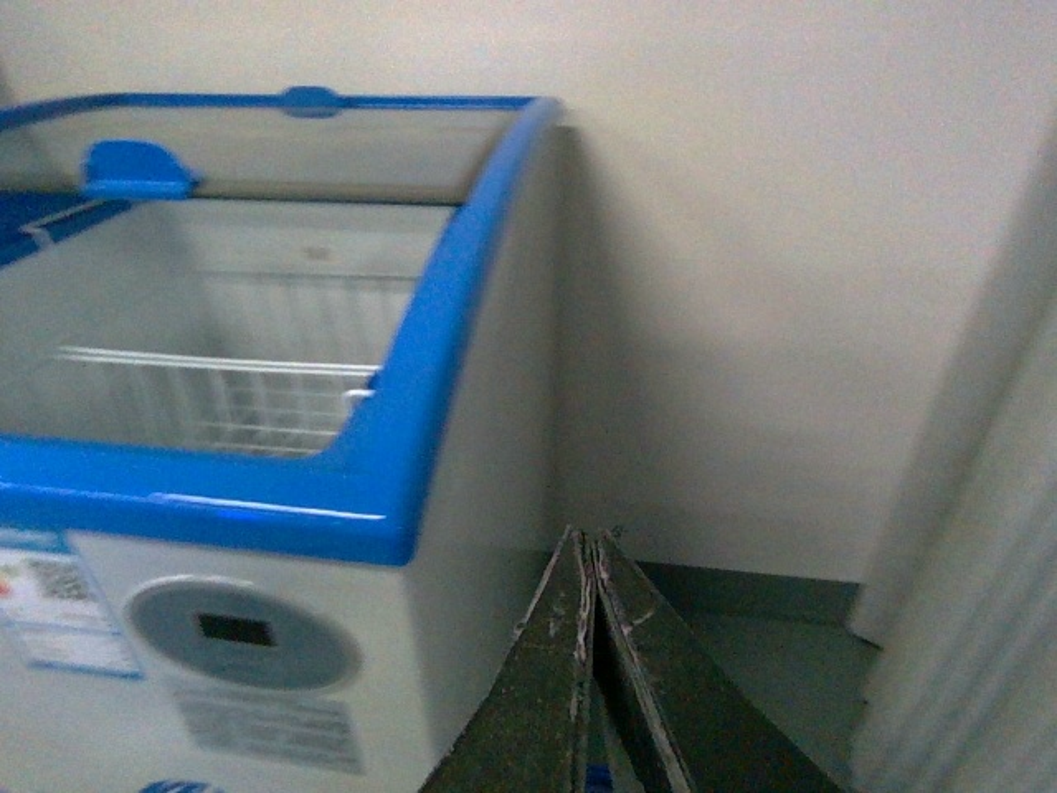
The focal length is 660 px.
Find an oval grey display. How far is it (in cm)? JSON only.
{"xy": [241, 633], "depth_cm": 29.0}
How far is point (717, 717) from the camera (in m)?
0.063
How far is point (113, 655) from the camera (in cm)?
31.5
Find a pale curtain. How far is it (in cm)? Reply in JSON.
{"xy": [976, 579], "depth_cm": 66.3}
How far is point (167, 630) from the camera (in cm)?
29.7
